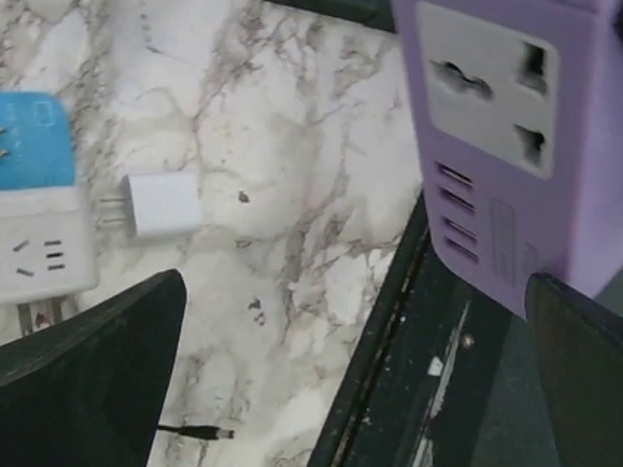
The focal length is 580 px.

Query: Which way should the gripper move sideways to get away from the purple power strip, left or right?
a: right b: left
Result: b
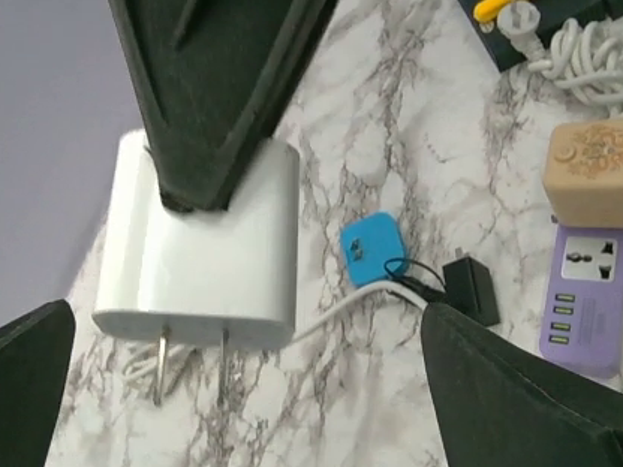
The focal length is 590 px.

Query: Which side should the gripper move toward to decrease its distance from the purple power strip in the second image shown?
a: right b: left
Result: a
